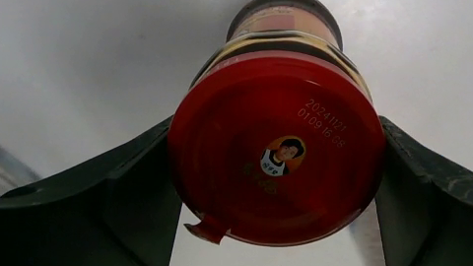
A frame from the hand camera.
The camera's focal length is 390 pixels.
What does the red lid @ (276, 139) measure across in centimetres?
Probably around 6.3 cm.
